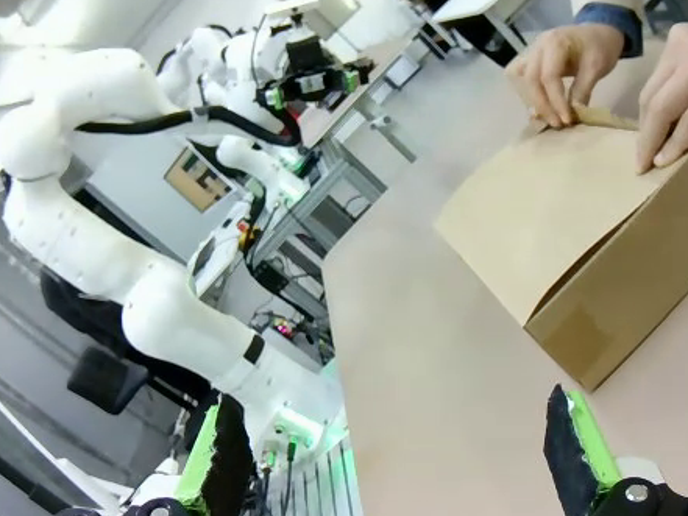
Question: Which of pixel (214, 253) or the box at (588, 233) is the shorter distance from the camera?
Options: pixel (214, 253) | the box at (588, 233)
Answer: the box at (588, 233)

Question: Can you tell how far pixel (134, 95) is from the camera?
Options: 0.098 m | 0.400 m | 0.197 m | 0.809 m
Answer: 0.809 m

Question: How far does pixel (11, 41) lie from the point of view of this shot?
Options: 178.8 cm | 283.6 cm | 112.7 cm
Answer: 283.6 cm

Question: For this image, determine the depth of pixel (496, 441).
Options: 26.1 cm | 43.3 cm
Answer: 43.3 cm

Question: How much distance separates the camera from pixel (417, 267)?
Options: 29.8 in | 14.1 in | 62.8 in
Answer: 29.8 in

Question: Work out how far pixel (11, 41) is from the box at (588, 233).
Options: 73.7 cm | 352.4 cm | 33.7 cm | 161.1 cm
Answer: 352.4 cm

